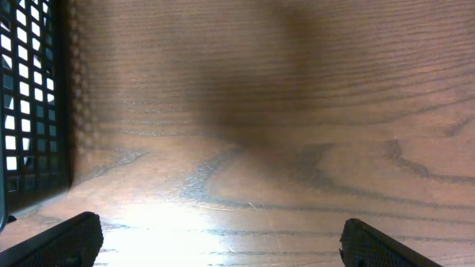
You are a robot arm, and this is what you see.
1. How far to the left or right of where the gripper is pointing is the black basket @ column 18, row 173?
12.4 centimeters to the left
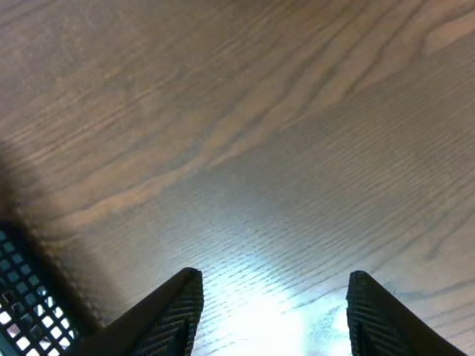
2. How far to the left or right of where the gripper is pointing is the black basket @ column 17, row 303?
21.0 centimeters to the left
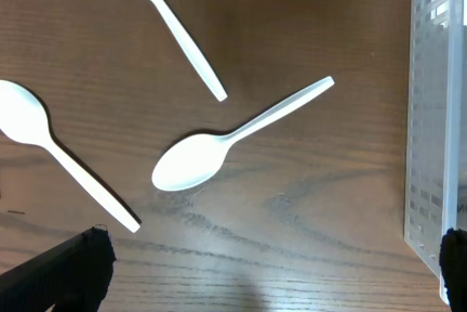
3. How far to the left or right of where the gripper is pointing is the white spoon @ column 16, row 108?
21.0 centimeters to the left
